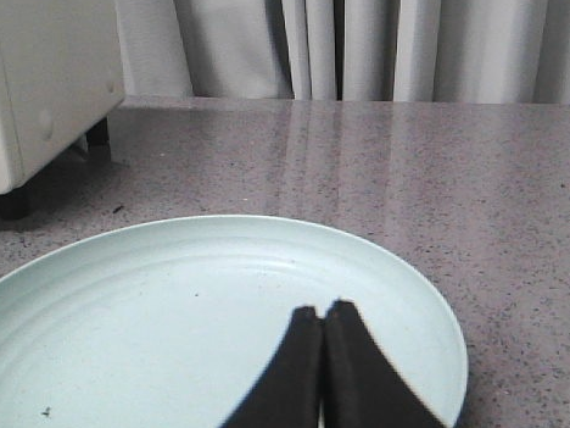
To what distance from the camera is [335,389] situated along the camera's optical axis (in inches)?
3.35

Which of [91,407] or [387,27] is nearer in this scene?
[91,407]

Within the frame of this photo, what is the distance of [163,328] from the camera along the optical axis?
27.7 cm

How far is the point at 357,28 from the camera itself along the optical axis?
25.20 inches

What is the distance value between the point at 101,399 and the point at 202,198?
7.75 inches

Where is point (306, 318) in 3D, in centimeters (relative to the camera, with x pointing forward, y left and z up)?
(10.6, -0.4, -1.8)

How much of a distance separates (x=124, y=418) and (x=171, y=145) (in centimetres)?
31.8

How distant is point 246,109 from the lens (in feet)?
2.02

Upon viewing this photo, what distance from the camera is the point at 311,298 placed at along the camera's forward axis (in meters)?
0.29

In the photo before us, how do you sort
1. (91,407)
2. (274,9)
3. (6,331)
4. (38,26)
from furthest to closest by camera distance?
(274,9) > (38,26) > (6,331) > (91,407)

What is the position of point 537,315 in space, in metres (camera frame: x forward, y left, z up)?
(0.285, -0.122, -0.049)

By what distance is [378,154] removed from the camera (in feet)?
1.62

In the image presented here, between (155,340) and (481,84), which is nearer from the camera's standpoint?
(155,340)

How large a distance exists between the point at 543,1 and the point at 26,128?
54.2 cm

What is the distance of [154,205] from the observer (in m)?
0.41

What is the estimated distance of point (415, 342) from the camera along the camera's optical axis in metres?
0.25

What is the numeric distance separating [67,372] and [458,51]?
562 millimetres

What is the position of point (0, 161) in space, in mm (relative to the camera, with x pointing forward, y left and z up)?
(347, 158, 30)

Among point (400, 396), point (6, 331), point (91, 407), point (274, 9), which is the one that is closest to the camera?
point (400, 396)

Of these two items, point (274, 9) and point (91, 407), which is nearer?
point (91, 407)

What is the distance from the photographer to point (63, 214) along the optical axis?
1.292ft

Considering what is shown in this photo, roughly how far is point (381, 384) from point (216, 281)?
23.1 centimetres

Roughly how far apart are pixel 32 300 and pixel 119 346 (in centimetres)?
4.7
